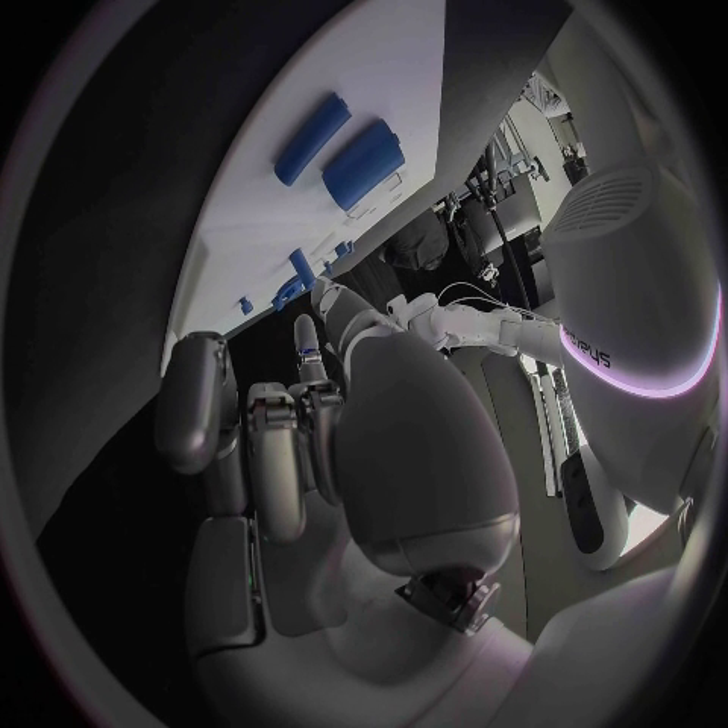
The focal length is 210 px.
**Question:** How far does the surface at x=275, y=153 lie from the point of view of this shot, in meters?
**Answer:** 0.084m

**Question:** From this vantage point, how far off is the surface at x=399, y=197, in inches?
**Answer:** 12.1in

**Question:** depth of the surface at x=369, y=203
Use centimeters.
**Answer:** 24.4cm

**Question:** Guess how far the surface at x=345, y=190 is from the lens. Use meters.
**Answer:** 0.130m

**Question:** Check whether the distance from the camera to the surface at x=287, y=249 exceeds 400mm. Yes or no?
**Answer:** No

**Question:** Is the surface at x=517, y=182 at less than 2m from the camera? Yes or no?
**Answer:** Yes

